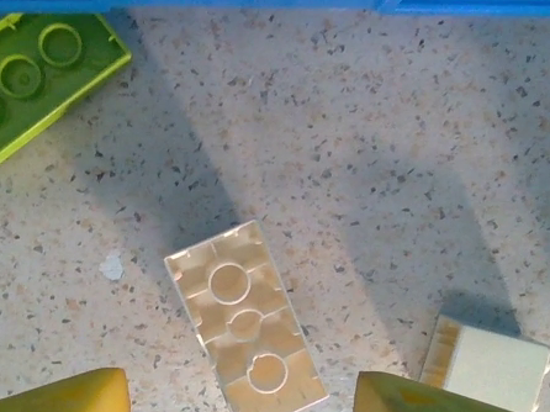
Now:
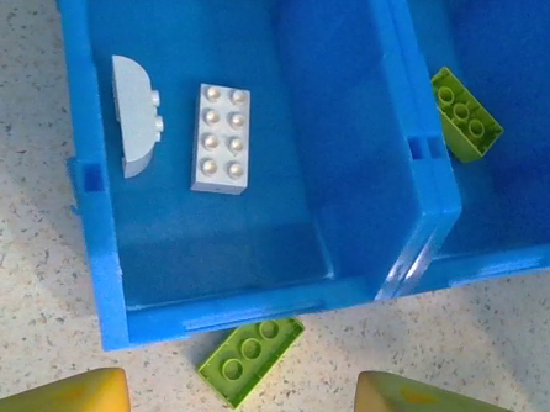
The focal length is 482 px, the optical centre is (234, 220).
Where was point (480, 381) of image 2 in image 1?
[472, 218]
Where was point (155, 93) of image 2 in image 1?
out of view
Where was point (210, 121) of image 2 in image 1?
out of view
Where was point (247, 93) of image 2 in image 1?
out of view
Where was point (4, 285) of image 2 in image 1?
out of view
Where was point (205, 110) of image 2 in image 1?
out of view
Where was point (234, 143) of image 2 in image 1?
out of view
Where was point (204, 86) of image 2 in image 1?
out of view
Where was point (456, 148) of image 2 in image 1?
out of view
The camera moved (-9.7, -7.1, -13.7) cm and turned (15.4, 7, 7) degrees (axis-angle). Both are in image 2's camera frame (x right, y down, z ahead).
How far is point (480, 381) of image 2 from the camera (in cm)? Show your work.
In image 1: (472, 218)
Lens distortion: small
Corrected for the turn = (472, 218) rotated by (-15.4, -7, -7) degrees = (414, 322)
Disparity in x = 414 − 480 = -66 px
Pixels from centre = 414 − 234 = 180 px
Depth = (focal length × move right − pixels from centre × move ahead) ÷ disparity = (482 × (-9.7) − 180 × (-13.7)) ÷ (-66) = (-4675.4 − (-2466)) ÷ (-66) = -2209.4 ÷ (-66) = 33.5 cm
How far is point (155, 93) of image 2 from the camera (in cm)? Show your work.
In image 1: out of view, so can't triangulate
Depth ≈ 27.8 cm
